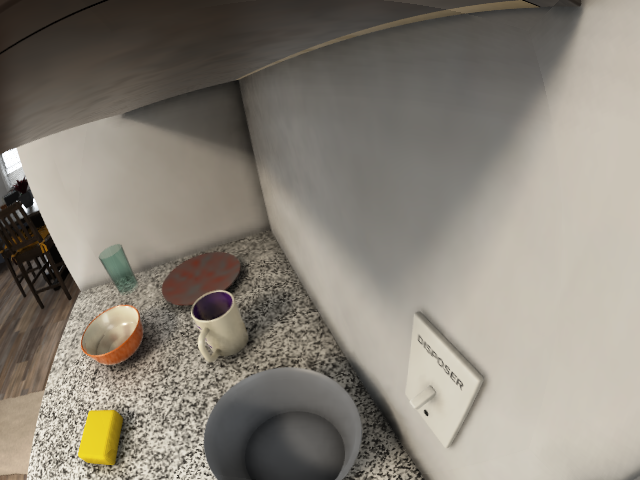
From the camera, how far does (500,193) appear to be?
0.113 metres

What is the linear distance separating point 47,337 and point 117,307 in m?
2.391

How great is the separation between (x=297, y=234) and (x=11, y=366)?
2.955 meters

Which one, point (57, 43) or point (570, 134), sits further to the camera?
point (570, 134)

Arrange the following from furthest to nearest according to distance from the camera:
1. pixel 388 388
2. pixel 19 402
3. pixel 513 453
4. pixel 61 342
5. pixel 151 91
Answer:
pixel 19 402, pixel 61 342, pixel 388 388, pixel 151 91, pixel 513 453

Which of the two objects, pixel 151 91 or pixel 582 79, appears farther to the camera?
pixel 151 91

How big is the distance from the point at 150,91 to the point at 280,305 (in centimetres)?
45.7

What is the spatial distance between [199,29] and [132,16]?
1.47 inches

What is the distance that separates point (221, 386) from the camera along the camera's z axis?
0.447m

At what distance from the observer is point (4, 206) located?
466.9cm

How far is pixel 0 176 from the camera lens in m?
4.731

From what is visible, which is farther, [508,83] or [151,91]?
[151,91]

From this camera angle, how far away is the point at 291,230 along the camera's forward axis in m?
0.595

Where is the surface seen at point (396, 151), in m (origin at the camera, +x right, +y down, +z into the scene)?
(0.047, -0.054, 0.179)

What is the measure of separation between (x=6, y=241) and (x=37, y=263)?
2.077ft

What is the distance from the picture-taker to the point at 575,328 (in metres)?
0.088

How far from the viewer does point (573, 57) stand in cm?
6.0

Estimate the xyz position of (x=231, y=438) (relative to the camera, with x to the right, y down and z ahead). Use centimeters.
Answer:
(-11.4, 25.6, 33.0)

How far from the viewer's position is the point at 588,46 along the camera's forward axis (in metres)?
0.054

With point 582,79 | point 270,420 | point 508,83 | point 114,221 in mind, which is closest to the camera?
point 582,79

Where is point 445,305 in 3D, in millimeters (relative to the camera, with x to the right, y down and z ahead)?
(78, 41, 178)

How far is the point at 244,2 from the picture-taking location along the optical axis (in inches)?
2.34

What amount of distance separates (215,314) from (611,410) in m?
0.565
